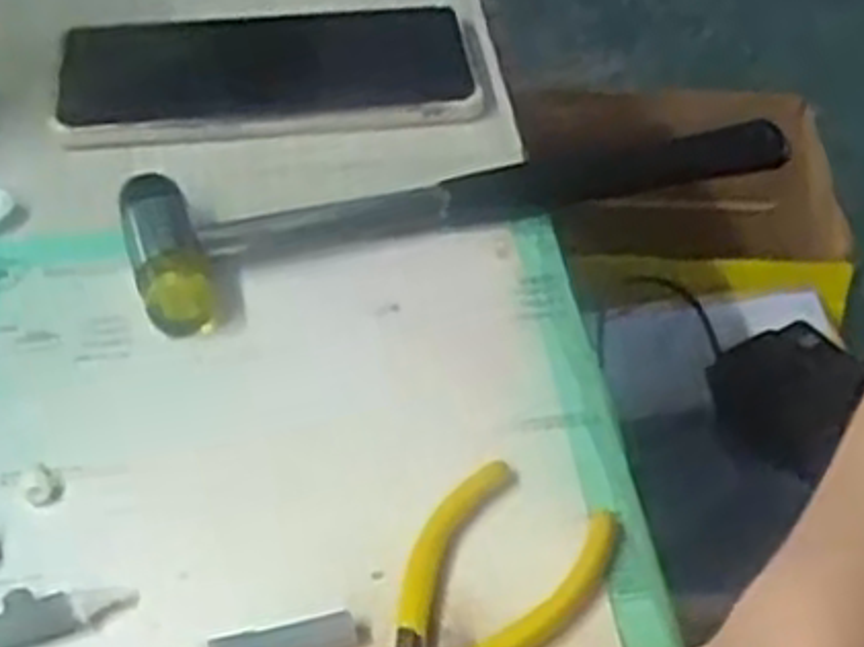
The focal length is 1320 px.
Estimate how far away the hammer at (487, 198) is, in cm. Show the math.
Opposite edges: (141, 299), (773, 122)
Physical size across the line of sight ~ 23.0 cm
Apparent size = sqrt((773 - 141)**2 + (299 - 122)**2) = 656 px
Depth = focal length * physical size / apparent size = 1320 * 23.0 / 656 = 46.3 cm
